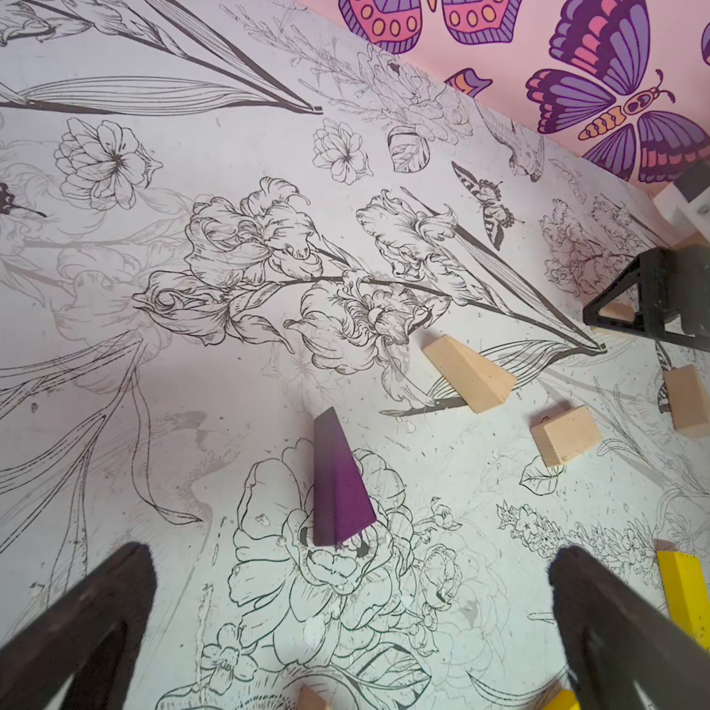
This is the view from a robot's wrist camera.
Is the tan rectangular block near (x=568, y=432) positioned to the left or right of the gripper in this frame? right
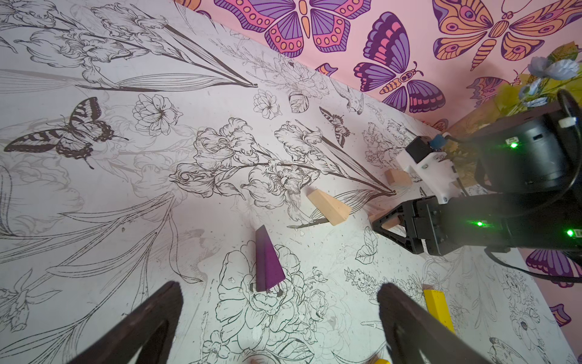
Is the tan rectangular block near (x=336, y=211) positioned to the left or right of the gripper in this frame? right
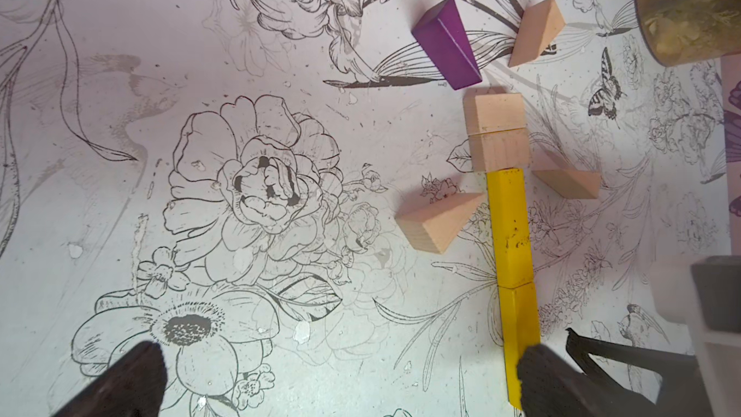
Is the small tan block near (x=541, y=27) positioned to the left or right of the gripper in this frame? right
